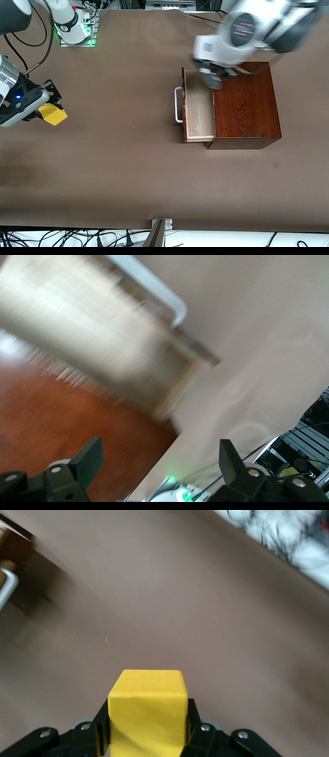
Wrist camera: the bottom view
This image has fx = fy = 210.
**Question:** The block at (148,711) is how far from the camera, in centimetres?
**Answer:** 12.6 cm

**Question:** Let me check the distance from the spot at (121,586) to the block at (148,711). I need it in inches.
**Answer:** 19.2 in

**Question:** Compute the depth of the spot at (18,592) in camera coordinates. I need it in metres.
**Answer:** 0.603 m

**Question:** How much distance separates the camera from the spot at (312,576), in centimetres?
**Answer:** 46.5 cm

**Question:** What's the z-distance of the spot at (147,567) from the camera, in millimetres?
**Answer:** 560 mm

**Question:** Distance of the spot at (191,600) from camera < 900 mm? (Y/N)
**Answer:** Y

